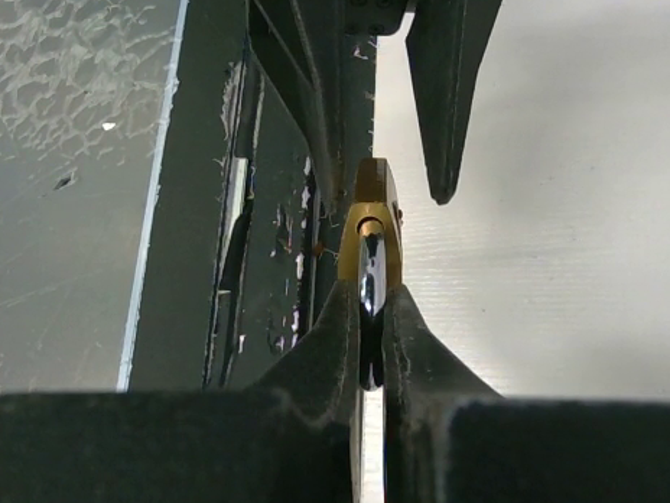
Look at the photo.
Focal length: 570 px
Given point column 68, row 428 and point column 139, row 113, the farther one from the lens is point column 139, row 113.
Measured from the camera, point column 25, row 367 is 42.5 cm away.
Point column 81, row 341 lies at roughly 41.1 cm from the camera.
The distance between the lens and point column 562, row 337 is 29.3 cm.
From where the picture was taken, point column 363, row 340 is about 10.8 cm away.
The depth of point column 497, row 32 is 35.3 cm.
